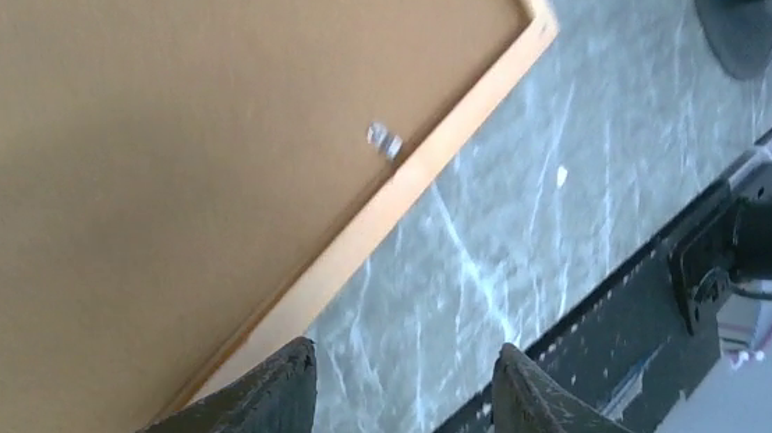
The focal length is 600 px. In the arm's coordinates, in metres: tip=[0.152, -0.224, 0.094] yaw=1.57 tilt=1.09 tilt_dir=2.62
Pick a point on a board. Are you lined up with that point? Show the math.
Board: at (124, 194)
Where the gripper would land if lowered straight down: (271, 331)
Error right in the picture ≈ -0.043 m
Error up in the picture ≈ 0.042 m
Picture right, in the arm's axes = (cos(yaw), sin(yaw)) = (cos(1.57), sin(1.57)) = (0.001, 1.000)
Picture up, in the arm's axes = (-sin(yaw), cos(yaw)) = (-1.000, 0.001)
Move = error right × picture right + error up × picture up = -0.043 × (0.001, 1.000) + 0.042 × (-1.000, 0.001) = (-0.042, -0.043) m
New position = tip + move = (0.152, -0.224) + (-0.042, -0.043) = (0.110, -0.267) m
Distance to move = √((-0.042)² + (-0.043)²) = 0.060 m
Lined up (within 0.02 m)? 0.060 ≥ 0.02, so no
